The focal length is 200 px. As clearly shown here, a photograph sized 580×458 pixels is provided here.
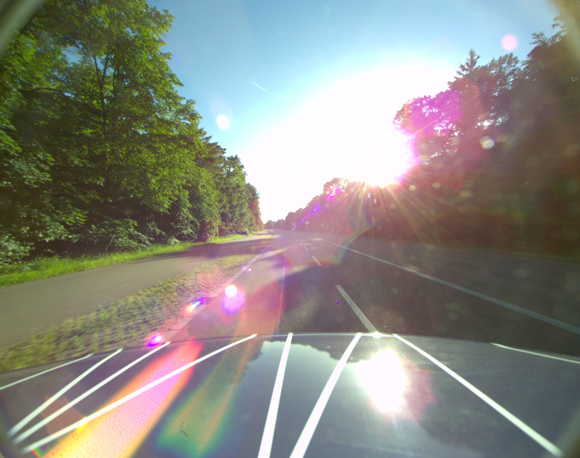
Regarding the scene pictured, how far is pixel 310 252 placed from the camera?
14152mm

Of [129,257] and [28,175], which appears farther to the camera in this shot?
[129,257]

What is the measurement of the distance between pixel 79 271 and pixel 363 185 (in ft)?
141

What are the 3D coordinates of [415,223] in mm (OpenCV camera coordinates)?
(14829, -925, 24197)

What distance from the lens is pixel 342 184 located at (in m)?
66.0

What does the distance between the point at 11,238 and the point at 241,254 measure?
29.2 feet

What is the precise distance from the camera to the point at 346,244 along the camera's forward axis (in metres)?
19.6

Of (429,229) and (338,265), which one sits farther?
(429,229)

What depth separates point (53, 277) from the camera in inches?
272

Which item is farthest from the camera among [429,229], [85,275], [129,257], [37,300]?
[429,229]

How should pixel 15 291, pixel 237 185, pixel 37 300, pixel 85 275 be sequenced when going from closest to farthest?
pixel 37 300 < pixel 15 291 < pixel 85 275 < pixel 237 185

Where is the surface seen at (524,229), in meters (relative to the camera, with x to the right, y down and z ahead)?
(15.26, -0.13, 13.30)

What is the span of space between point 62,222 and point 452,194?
2554cm

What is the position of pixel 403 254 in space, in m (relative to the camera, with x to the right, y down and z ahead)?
(6.72, 1.37, 12.22)

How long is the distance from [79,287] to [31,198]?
139 inches

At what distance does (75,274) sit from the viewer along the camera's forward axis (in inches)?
292

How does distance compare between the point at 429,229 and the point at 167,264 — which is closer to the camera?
the point at 167,264

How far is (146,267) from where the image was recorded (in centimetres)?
908

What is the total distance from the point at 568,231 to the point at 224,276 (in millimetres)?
17064

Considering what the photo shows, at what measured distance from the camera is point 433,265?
8.62 m

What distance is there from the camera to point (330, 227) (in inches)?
2755

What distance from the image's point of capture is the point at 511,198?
44.1ft

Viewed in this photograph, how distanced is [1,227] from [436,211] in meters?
27.0
